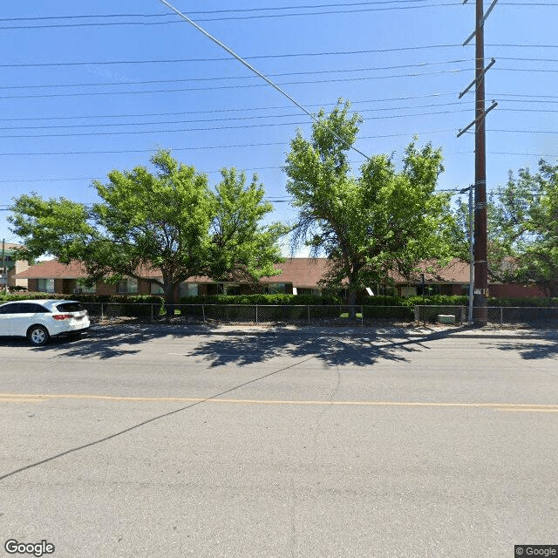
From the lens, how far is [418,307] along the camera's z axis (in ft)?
54.7

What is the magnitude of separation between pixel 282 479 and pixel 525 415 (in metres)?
3.98

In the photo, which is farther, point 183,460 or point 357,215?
point 357,215

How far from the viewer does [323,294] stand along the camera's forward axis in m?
20.4

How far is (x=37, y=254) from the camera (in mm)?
16438

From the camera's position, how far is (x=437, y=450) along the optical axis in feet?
12.2

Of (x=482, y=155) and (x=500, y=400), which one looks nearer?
(x=500, y=400)

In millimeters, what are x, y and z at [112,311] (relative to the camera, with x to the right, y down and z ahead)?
(-9494, 1859, 18406)

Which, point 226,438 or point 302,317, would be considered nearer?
point 226,438

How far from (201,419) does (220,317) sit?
1366 cm

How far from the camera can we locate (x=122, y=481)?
3084mm

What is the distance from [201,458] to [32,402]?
3.67m

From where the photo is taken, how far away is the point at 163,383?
6.50 meters

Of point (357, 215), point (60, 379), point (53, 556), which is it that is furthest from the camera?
point (357, 215)

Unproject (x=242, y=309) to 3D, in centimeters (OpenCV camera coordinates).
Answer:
(-199, 166, 1784)

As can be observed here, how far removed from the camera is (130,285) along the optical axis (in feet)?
103

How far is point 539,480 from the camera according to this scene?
10.2 ft

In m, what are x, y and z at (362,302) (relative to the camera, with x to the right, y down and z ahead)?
(4.84, 1.39, 18.80)

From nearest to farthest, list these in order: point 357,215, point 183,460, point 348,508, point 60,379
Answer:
point 348,508 < point 183,460 < point 60,379 < point 357,215

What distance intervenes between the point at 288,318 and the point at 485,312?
9.61 metres

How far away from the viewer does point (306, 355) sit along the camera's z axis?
9547 millimetres

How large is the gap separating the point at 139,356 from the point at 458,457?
8.31m

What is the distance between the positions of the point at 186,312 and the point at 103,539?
1656 cm
